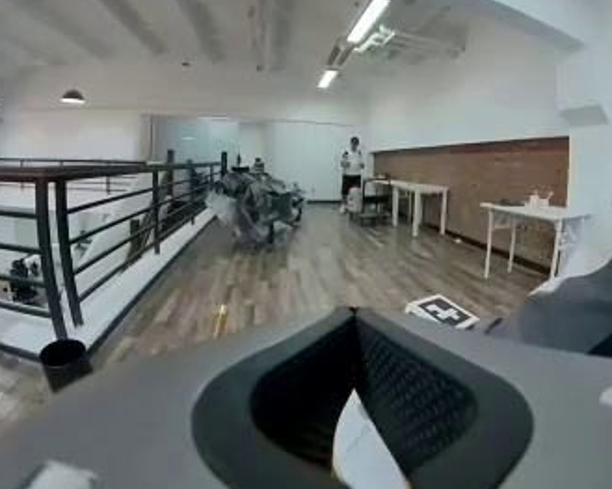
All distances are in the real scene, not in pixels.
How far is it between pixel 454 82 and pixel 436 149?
1.13 meters

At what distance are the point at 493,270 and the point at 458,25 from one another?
3.28 m

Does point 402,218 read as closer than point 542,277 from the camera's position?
No

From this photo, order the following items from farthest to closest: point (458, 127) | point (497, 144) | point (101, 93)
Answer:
point (101, 93) > point (458, 127) > point (497, 144)

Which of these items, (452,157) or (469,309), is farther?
(452,157)

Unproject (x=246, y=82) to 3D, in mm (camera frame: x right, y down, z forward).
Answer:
(-1233, -3022, 4765)

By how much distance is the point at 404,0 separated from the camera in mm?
2396

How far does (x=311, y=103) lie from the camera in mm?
5064

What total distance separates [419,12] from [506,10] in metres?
2.18

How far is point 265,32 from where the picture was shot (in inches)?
153.10

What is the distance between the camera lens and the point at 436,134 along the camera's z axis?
3775 millimetres

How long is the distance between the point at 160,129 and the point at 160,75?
1.05 meters

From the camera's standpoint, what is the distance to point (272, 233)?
10.758ft

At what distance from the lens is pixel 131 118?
4.66 m

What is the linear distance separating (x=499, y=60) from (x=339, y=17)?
2435mm

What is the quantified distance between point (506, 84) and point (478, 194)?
57.07 inches

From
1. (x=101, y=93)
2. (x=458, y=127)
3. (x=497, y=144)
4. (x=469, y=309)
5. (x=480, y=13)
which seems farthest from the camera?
(x=101, y=93)

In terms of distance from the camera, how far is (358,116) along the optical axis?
5.23 metres

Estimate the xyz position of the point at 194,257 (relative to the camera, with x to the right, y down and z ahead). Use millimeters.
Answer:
(-1220, 170, 3088)

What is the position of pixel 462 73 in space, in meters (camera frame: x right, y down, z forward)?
(2.122, -2.277, 2.957)

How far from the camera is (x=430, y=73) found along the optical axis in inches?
142.61

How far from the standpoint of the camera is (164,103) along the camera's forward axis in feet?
15.41

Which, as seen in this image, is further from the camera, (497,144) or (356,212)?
(356,212)
